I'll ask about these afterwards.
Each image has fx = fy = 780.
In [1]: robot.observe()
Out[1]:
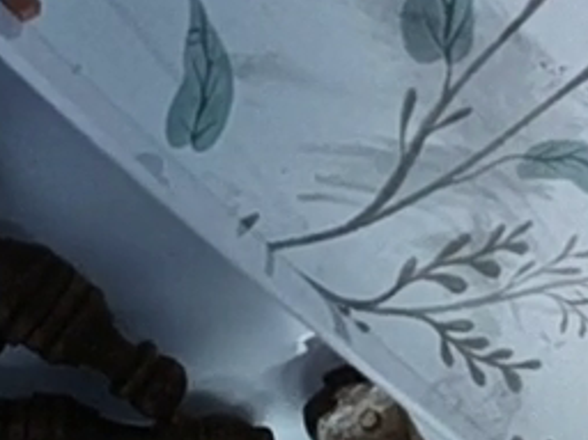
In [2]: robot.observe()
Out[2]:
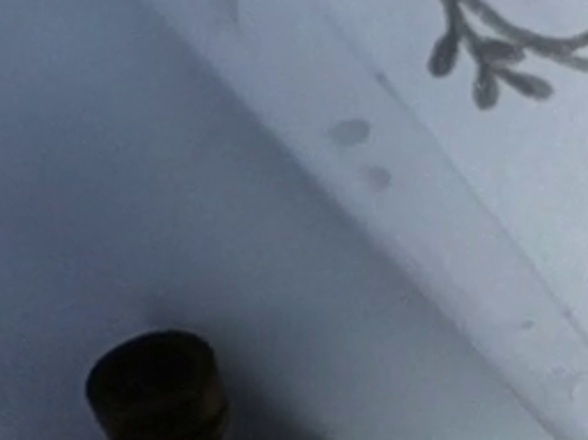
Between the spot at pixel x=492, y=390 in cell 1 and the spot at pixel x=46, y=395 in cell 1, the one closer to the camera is the spot at pixel x=46, y=395 in cell 1.
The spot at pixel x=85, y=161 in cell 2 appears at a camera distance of 7.6 cm.
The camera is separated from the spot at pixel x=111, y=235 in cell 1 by 12.9 cm.
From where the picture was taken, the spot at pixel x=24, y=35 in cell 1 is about 12.0 cm away.
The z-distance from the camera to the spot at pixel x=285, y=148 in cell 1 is 13.3 cm.
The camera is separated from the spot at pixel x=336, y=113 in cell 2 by 7.4 cm.
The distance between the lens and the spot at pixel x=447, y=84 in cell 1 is 13.6 cm.
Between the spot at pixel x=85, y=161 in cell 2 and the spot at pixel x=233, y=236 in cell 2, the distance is 1.7 cm.
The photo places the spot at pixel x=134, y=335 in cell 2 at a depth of 8.7 cm.
